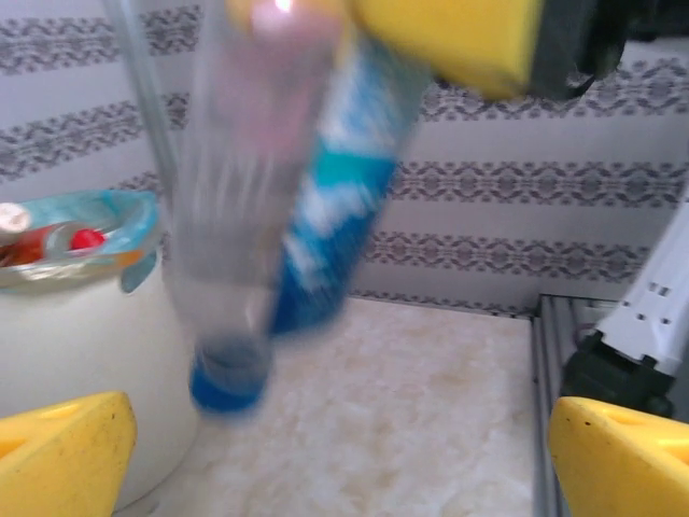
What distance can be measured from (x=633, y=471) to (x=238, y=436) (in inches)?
21.18

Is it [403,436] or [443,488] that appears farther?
[403,436]

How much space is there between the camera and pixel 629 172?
23.65 inches

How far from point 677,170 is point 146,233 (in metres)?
0.684

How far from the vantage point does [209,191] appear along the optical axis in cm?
10.3

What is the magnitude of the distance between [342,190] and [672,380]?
0.423 m

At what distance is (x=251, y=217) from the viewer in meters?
0.105

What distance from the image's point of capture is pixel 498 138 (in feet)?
2.102

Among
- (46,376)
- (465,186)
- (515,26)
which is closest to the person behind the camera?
(515,26)

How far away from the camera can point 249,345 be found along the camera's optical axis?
0.128 metres

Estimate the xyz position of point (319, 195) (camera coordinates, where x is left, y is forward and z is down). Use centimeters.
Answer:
(0.4, 10.1, -1.6)

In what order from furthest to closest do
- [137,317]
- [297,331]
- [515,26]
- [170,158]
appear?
[170,158], [137,317], [297,331], [515,26]

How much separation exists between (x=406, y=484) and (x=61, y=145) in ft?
2.320

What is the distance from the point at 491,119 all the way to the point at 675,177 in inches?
10.38

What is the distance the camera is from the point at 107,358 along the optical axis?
15.17 inches

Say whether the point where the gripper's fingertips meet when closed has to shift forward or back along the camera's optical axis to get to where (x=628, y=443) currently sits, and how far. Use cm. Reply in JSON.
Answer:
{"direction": "back", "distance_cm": 2.4}

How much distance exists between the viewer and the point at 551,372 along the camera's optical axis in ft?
1.897

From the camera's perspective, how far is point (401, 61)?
0.093 m

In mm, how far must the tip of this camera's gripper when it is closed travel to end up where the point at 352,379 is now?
533

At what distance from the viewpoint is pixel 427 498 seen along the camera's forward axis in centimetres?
44.5

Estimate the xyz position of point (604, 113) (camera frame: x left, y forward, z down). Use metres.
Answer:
(-0.368, 0.577, -0.204)

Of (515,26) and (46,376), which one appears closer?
(515,26)

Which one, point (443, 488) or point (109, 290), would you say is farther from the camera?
point (443, 488)

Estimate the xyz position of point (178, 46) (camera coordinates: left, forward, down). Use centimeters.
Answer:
(28.3, 74.7, -38.3)

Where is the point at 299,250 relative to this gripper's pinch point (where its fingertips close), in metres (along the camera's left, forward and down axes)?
(0.010, 0.014, -0.037)

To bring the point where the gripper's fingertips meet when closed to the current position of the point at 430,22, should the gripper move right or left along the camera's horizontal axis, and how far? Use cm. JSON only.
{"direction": "right", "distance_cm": 1.7}

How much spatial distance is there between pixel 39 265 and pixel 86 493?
296 millimetres
